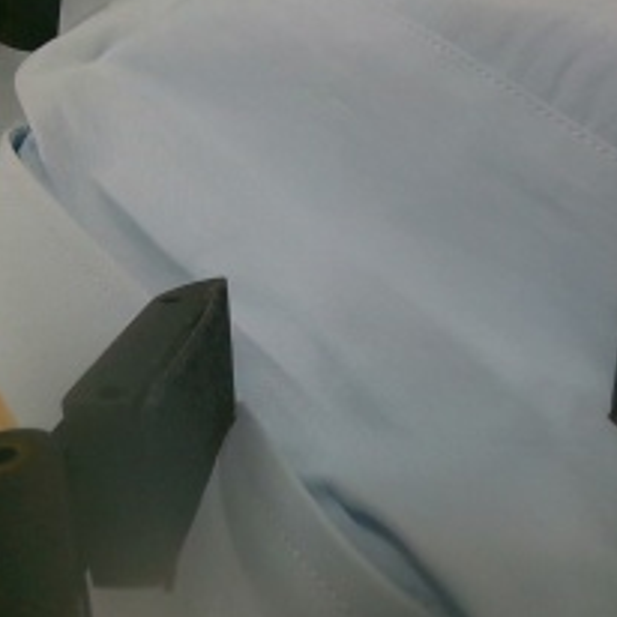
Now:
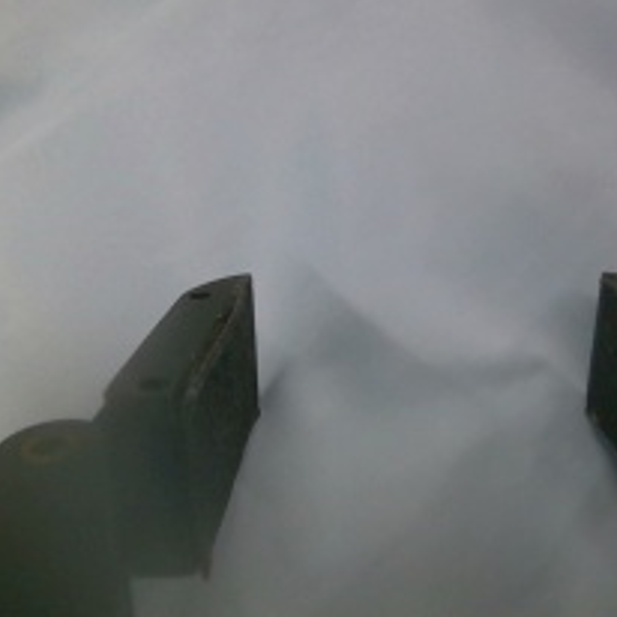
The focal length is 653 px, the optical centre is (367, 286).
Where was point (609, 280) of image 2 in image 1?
on the gripper
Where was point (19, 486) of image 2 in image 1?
on the gripper
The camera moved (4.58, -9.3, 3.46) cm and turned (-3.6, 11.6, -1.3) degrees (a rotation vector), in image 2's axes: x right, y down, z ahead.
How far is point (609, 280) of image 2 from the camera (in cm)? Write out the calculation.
Same point in image 1: it moves with the camera, so can't triangulate
Depth by eye ≈ 9.1 cm
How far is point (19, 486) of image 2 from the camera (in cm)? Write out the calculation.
Same point in image 1: it moves with the camera, so can't triangulate
Depth by eye ≈ 5.9 cm
